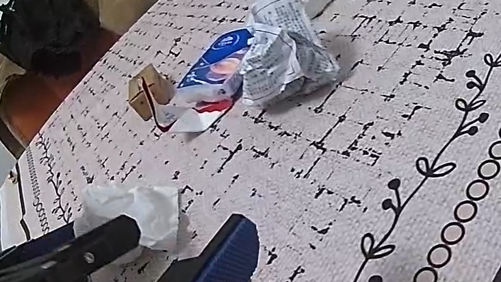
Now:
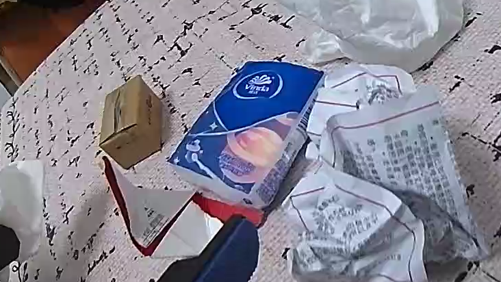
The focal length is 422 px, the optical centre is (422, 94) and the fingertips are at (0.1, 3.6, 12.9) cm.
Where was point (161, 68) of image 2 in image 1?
[162, 67]
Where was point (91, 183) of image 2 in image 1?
[120, 139]
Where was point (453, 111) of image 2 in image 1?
[332, 29]
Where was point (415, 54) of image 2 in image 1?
[309, 6]
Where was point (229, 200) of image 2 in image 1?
[212, 99]
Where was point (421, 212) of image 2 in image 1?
[295, 40]
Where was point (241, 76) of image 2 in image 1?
[215, 41]
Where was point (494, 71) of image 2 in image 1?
[355, 6]
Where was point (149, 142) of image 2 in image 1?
[162, 97]
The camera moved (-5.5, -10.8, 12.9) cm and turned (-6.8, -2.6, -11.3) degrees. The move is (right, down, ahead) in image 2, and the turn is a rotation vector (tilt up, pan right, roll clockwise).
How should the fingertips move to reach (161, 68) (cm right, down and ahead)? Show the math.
In image 1: (162, 67)
Lens distortion: too large to triangulate
Estimated depth ≈ 26.3 cm
Right of the camera ≈ -18.9 cm
Down from the camera ≈ -1.9 cm
Offset = (right, down, depth) − fingertips = (-18.9, -1.9, 26.3) − (0.1, 3.6, 12.9) = (-19.0, -5.5, 13.4) cm
Between the fingers? no
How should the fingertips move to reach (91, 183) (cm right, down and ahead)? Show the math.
In image 1: (120, 139)
Lens distortion: too large to triangulate
Estimated depth ≈ 20.5 cm
Right of the camera ≈ -21.4 cm
Down from the camera ≈ 5.8 cm
Offset = (right, down, depth) − fingertips = (-21.4, 5.8, 20.5) − (0.1, 3.6, 12.9) = (-21.5, 2.2, 7.6) cm
Between the fingers? no
